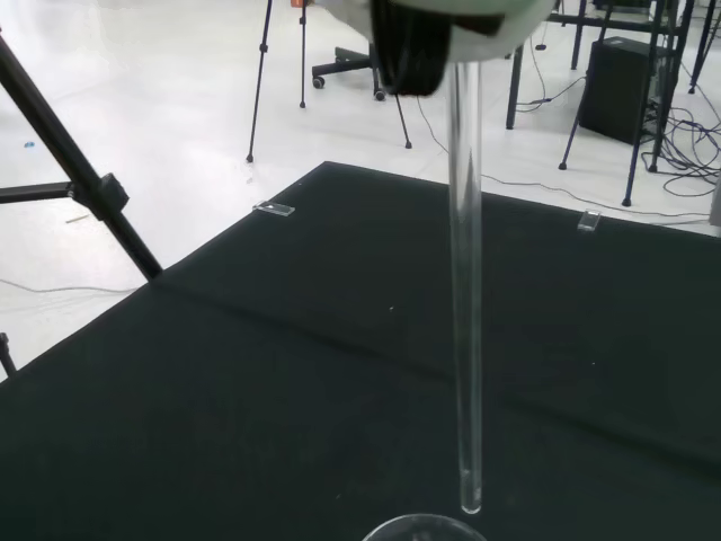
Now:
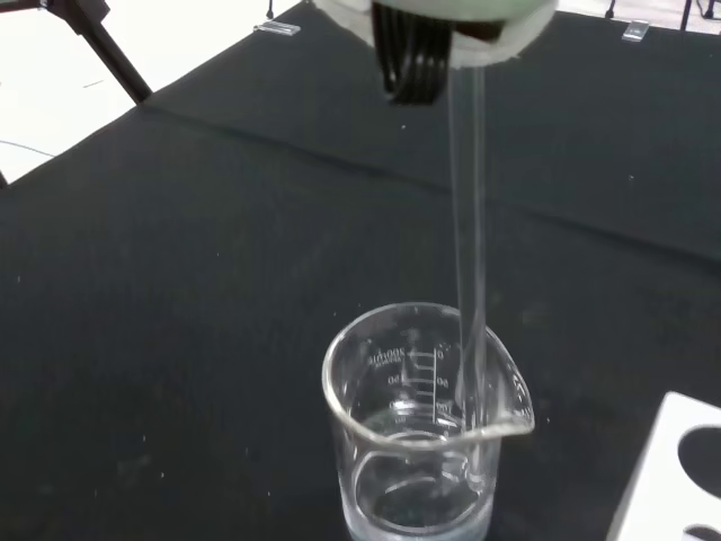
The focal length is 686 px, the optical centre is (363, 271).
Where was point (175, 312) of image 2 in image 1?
[190, 496]
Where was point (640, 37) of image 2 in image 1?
[593, 227]
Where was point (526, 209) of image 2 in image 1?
[504, 392]
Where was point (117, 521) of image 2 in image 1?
out of view
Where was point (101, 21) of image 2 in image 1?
[121, 210]
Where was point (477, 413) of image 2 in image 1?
out of view
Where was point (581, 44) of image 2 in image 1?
[542, 232]
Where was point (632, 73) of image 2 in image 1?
[588, 262]
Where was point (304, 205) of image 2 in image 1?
[305, 386]
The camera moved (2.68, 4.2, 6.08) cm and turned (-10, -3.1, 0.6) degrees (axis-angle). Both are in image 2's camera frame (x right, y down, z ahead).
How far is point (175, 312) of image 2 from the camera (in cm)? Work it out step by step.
Same point in image 1: (190, 496)
Lens distortion: small
Without the rotation = (190, 496) rotated by (10, 3.1, -0.6) degrees = (237, 369)
Disparity in x = 237 - 175 = 62 px
Pixels from centre = 237 - 363 = -126 px
Depth = (focal length * move right - pixels from centre * move ahead) / disparity = (686 * 2.68 - (-126) * 6.08) / 62 = (1838.48 - (-766.08)) / 62 = 2604.56 / 62 = 42.0 cm
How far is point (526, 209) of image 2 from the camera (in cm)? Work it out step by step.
Same point in image 1: (504, 392)
Lens distortion: small
Without the rotation = (504, 392) rotated by (10, 3.1, -0.6) degrees = (541, 270)
Disparity in y = 270 - 209 = 61 px
Pixels from centre = 270 - 271 = -1 px
Depth = (focal length * move down - pixels from centre * move ahead) / disparity = (686 * 4.2 - (-1) * 6.08) / 61 = (2881.2 - (-6.08)) / 61 = 2887.28 / 61 = 47.3 cm
